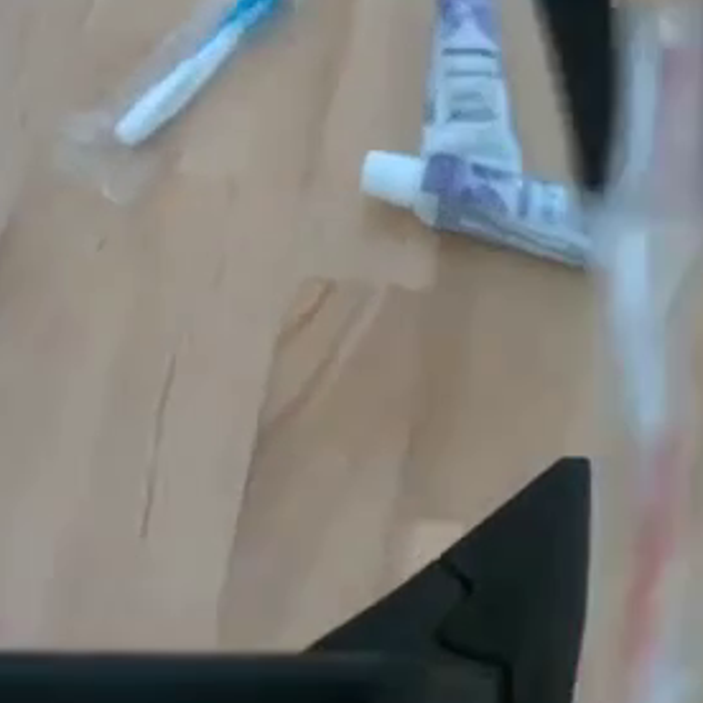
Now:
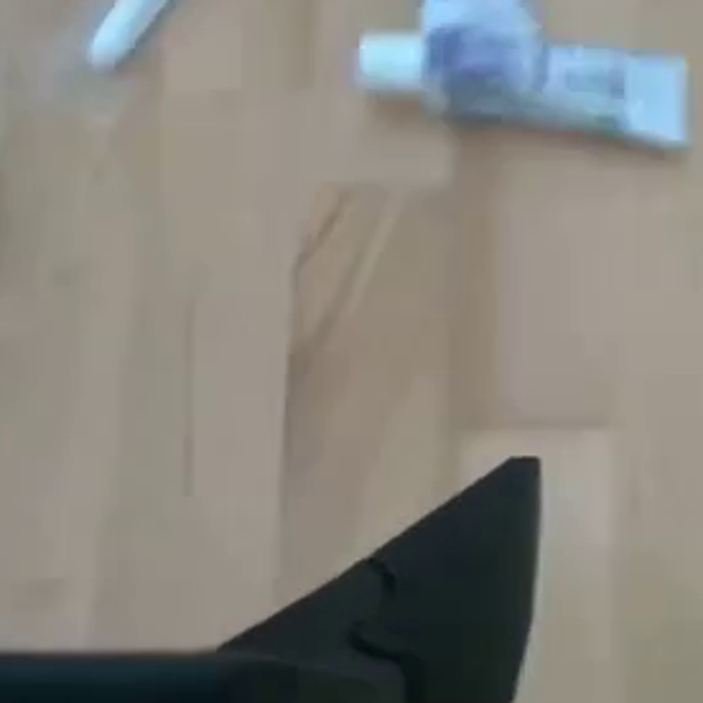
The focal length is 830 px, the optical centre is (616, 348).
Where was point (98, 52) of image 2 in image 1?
[121, 132]
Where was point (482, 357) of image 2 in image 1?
[437, 452]
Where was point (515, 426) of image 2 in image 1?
[459, 519]
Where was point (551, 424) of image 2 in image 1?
hidden
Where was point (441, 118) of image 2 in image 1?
[430, 230]
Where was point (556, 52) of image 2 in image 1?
[538, 187]
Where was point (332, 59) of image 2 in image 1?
[337, 165]
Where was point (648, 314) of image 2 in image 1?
[592, 429]
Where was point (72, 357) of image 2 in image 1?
[51, 407]
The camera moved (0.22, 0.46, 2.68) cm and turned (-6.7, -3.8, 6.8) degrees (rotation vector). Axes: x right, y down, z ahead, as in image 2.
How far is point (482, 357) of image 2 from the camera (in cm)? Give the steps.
Match in image 1: (437, 452)
Lens distortion: small
Corrected for the turn = (437, 452) rotated by (6.7, 3.8, -6.8) degrees = (503, 371)
Shift in x = 503 - 482 = 21 px
Pixels from centre = 503 - 616 = -113 px
Depth = (focal length * move right - pixels from centre * move ahead) / shift = (830 * 0.22 - (-113) * 2.68) / 21 = (182.6 - (-302.84)) / 21 = 485.44 / 21 = 23.1 cm
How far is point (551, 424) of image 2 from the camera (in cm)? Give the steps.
Match in image 1: hidden, so can't triangulate
Estimated depth ~ 23.6 cm
